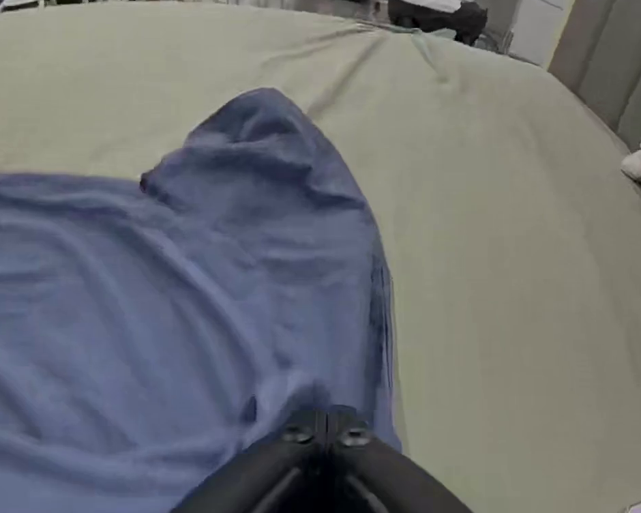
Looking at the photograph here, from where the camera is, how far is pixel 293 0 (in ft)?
8.931

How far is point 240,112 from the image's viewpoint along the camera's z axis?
32.8cm

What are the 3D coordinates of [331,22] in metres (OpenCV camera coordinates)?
(0.020, -0.488, 0.716)

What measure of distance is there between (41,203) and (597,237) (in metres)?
0.538

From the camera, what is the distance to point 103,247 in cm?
24.6

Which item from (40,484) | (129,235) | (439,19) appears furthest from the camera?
(439,19)

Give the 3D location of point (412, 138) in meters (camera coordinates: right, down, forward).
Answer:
(0.104, -0.134, 0.420)

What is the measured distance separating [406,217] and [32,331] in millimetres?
294

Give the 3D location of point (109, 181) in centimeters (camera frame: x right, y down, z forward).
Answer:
(-17.6, -6.1, 29.0)

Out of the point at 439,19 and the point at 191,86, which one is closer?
the point at 191,86

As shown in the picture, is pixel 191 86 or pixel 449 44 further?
pixel 449 44

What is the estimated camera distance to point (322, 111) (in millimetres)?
426

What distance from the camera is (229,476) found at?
74mm

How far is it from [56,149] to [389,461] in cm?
39.2

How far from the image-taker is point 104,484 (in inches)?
6.01

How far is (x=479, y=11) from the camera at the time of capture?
7.117 ft

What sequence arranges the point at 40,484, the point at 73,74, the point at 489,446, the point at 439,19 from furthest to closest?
the point at 439,19 > the point at 73,74 > the point at 489,446 > the point at 40,484

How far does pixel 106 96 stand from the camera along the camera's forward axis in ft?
1.284

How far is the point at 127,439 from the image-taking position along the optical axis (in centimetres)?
16.9

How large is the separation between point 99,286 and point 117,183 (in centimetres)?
10.4

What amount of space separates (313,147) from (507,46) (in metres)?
2.954

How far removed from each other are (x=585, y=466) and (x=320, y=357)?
7.59 inches

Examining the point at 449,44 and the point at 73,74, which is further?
the point at 449,44
